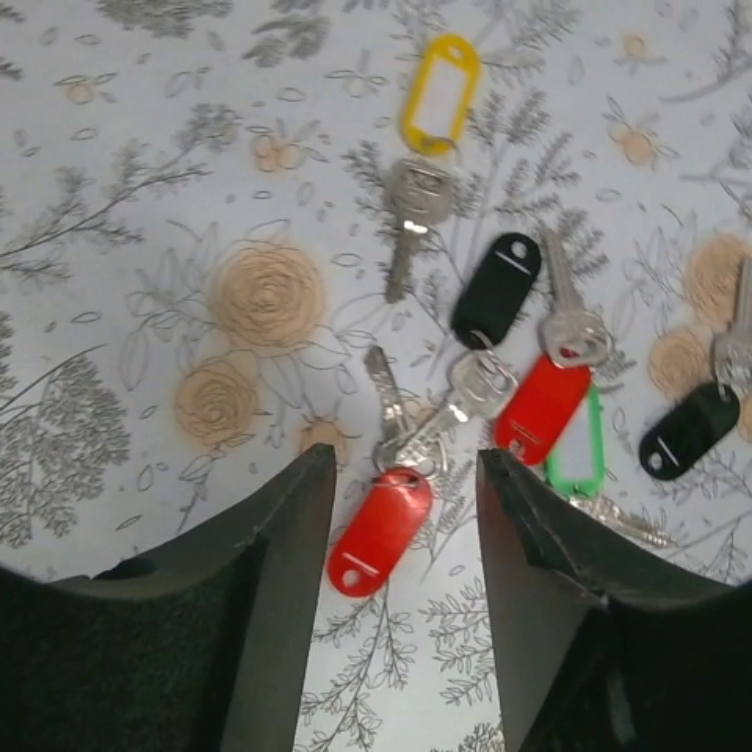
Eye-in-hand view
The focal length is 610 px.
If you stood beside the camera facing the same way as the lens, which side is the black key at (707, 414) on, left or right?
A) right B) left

A

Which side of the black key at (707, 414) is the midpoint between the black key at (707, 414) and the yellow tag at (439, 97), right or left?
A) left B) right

A

